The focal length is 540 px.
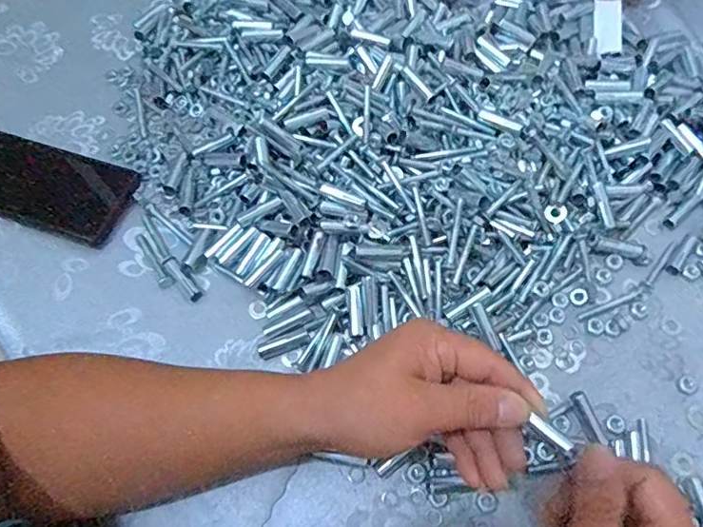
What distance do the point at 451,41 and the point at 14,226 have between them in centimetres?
42.3

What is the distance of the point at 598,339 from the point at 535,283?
66 millimetres

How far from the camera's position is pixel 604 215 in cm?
43.8

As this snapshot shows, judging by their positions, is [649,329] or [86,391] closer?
[86,391]

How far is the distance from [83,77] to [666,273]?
565 millimetres

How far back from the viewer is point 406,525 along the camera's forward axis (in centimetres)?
35.9

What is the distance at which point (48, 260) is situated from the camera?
44.8 cm

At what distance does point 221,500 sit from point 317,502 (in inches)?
2.56

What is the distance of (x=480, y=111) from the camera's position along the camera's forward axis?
17.95 inches

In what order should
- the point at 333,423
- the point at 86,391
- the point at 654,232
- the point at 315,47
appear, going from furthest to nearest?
the point at 315,47
the point at 654,232
the point at 86,391
the point at 333,423

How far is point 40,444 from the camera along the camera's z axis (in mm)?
308

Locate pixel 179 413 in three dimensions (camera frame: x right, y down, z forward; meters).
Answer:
(-0.103, 0.090, 0.324)

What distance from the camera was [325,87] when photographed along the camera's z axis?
47.7cm

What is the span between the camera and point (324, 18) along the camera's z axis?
20.76 inches

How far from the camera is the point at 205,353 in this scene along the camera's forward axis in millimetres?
411

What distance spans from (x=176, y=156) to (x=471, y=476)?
0.36 meters

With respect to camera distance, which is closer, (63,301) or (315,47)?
(63,301)

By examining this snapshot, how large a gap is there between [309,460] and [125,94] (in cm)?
38.0

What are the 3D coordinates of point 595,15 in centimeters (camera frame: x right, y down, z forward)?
(25.2, -25.5, 54.6)

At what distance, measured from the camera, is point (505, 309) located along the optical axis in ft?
1.36

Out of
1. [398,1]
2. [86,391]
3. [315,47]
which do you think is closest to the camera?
[86,391]

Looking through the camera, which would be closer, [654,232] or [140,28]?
[654,232]

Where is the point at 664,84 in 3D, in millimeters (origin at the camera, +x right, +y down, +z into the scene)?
(289, -166, 487)
